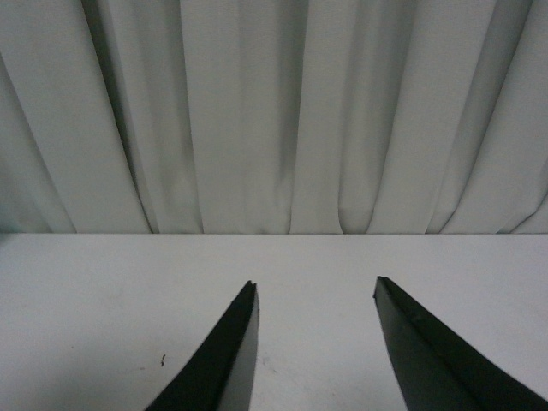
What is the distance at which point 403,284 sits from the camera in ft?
1.573

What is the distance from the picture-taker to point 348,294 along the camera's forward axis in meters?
0.464

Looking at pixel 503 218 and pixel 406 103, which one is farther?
pixel 503 218

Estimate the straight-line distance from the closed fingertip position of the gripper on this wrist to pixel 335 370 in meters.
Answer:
0.310

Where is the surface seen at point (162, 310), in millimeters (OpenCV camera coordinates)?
(-147, 132, 445)

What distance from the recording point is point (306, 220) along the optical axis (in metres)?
0.557

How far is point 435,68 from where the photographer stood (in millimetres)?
394

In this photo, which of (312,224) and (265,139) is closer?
(265,139)

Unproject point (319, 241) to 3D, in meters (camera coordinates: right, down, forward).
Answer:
(0.076, 0.052, 0.570)

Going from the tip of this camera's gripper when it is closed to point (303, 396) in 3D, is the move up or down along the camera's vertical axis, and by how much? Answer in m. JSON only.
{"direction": "down", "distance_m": 0.166}

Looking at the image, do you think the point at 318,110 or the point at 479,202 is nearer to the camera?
the point at 318,110

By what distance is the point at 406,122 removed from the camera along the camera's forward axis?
434mm

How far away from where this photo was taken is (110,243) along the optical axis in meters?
0.568

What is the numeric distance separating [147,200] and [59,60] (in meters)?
0.227

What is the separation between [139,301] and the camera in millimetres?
458

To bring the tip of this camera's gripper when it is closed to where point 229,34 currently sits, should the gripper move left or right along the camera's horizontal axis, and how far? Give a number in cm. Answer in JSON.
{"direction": "left", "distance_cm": 5.8}

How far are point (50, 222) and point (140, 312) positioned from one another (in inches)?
11.13

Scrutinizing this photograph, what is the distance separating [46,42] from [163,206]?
0.261 meters

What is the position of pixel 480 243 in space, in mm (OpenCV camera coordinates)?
(341, 56, 558)

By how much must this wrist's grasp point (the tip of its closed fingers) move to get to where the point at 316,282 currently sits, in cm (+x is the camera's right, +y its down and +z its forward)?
(5.2, 8.2, 38.4)

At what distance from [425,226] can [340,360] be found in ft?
0.936

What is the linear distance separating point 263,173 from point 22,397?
37.9 centimetres

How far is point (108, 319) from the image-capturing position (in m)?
0.432

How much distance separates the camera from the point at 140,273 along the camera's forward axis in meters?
0.506

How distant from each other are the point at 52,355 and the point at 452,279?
1.720 ft
